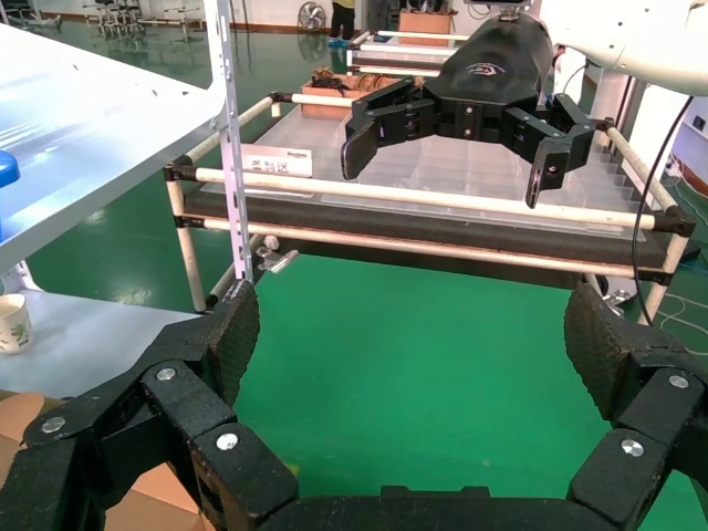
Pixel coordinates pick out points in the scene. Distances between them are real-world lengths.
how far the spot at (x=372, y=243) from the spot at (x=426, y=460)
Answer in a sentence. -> The distance is about 58.0 cm.
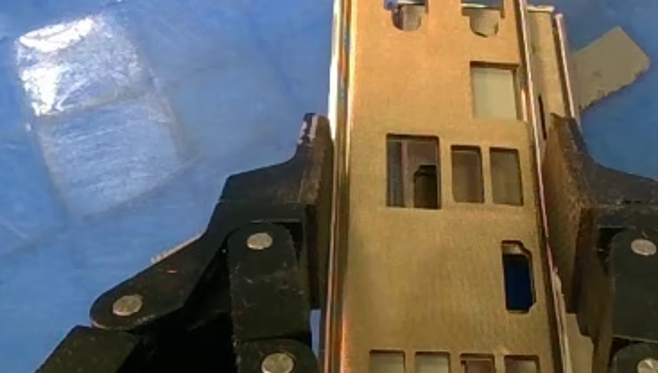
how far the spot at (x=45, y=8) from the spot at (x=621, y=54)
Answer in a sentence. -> The distance is about 20.3 cm.
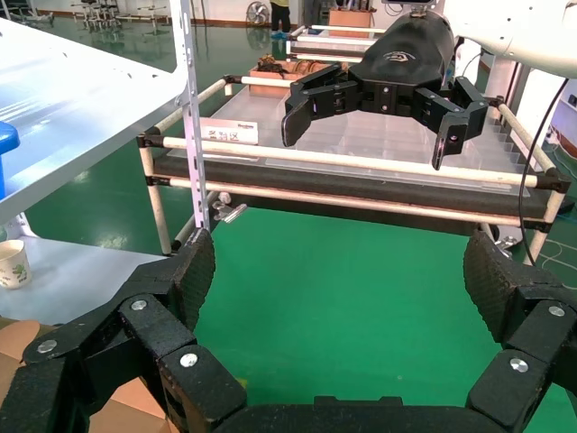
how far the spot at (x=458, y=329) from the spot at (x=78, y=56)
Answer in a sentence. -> The distance is about 74.7 cm.
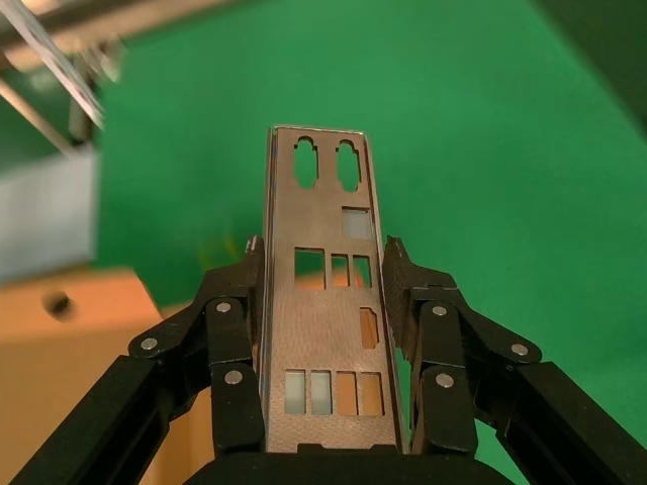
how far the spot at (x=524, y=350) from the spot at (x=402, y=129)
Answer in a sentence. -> The distance is about 38.9 cm.
